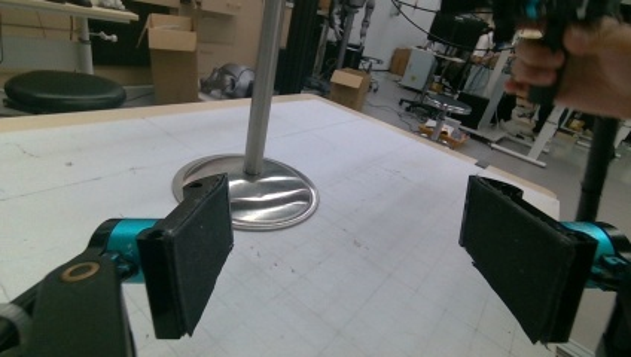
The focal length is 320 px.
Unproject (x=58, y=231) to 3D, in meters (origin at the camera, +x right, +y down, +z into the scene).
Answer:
(-0.187, 0.039, 0.233)

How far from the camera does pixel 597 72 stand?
0.902ft

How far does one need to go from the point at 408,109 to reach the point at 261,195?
142.02 inches

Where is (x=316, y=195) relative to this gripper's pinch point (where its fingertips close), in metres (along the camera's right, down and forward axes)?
(-0.009, 0.011, 0.236)

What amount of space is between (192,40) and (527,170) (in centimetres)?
281.6

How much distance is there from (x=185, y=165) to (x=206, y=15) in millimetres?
2729

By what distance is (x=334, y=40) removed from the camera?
12.050 ft

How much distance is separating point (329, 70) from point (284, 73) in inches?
92.55

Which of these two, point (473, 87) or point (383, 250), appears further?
point (473, 87)

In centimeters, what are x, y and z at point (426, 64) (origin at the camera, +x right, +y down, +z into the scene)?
(136.5, -140.2, 397.2)

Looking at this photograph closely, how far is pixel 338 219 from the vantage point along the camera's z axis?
0.325 metres

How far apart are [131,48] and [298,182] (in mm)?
2348

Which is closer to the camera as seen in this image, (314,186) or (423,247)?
(423,247)

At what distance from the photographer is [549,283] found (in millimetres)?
66

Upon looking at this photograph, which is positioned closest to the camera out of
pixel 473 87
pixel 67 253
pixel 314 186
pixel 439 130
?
pixel 67 253

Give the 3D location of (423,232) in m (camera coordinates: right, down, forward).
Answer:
(0.112, 0.057, 0.336)

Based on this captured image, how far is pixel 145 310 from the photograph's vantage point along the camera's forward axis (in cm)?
19.3

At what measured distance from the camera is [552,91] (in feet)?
0.952

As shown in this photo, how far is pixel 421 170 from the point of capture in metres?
0.494

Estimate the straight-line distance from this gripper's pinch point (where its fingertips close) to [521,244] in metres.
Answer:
0.055

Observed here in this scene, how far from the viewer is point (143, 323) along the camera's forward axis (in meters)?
0.186

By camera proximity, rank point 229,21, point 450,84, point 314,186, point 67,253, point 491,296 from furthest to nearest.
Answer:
point 450,84
point 229,21
point 314,186
point 491,296
point 67,253

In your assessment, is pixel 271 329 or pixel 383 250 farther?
pixel 383 250

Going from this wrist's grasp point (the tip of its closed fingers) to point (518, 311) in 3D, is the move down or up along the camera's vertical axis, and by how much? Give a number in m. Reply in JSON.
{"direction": "down", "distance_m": 0.024}

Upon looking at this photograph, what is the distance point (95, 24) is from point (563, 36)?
7.772ft

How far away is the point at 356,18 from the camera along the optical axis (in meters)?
3.927

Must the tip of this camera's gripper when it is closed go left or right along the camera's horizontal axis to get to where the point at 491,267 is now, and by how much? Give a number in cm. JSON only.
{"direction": "right", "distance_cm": 3.8}
